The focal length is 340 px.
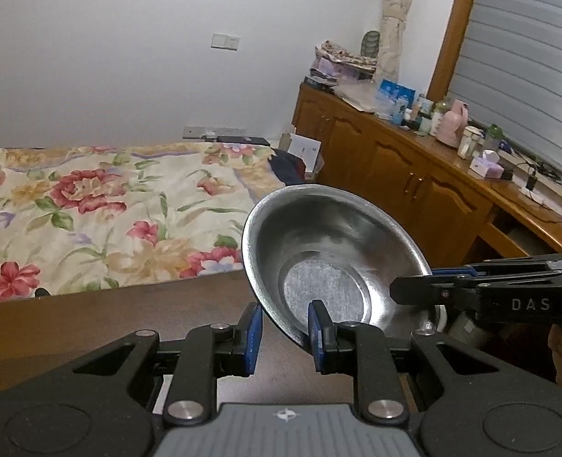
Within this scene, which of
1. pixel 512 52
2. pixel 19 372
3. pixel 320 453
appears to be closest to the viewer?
pixel 320 453

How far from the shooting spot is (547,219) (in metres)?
1.039

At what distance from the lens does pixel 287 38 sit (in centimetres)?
194.1

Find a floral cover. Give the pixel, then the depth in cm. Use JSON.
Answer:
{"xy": [93, 212], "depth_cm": 86.5}

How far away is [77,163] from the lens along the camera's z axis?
1.061 m

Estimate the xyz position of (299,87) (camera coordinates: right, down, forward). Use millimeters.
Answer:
(123, -953, 2179)

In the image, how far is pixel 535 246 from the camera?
1.015 meters

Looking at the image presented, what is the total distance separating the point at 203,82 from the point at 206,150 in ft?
2.655

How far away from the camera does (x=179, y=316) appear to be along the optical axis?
33.2cm

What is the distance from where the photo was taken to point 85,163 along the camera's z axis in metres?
1.070

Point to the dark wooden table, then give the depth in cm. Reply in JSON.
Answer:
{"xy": [56, 325], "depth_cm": 27.6}

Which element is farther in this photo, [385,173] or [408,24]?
[408,24]

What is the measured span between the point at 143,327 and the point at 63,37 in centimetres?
183.5

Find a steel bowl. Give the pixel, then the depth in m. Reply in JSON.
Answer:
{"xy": [330, 244], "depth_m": 0.232}

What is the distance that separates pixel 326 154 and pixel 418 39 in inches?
37.58

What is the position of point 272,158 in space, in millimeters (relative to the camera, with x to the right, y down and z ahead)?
(-34, -286, 1393)

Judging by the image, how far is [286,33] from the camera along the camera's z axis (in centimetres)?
191.3

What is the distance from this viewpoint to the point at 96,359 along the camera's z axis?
0.257 feet

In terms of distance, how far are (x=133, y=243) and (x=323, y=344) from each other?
81.2cm

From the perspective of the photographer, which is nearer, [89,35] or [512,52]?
[512,52]
